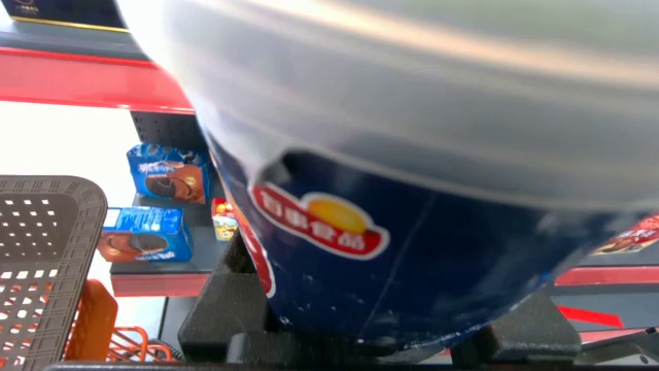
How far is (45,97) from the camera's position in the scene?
272mm

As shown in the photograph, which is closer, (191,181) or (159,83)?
(159,83)

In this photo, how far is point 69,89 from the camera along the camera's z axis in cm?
27.1

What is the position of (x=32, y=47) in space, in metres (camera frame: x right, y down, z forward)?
(-0.225, -0.110, 0.259)

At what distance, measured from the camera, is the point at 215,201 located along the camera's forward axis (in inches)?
22.98

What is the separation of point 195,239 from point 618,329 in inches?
49.99

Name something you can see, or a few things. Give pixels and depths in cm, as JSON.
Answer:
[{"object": "grey cart basket", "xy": [46, 262], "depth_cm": 27.3}]

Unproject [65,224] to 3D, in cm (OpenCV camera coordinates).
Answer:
(-19.7, 2.5, 25.4)

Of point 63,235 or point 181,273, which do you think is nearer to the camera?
point 63,235

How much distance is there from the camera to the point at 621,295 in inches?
44.05

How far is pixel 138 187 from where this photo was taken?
621mm

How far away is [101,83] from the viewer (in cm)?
27.3

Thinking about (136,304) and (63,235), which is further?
(136,304)

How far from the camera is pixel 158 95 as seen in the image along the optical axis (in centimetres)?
28.5

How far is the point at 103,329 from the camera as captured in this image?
0.282 m

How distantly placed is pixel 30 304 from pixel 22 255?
0.138 feet

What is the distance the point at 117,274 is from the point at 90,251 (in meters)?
0.403

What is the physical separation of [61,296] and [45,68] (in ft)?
0.591
